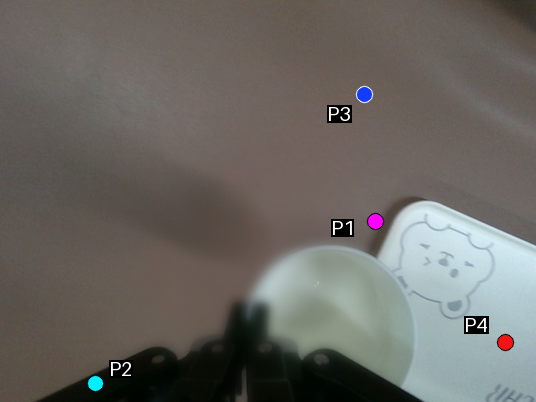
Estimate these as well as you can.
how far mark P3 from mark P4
about 29.9 centimetres

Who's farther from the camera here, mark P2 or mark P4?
mark P4

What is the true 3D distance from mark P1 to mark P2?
about 29.2 centimetres

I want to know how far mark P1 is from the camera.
about 34.2 centimetres

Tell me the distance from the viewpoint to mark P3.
about 33.2 centimetres

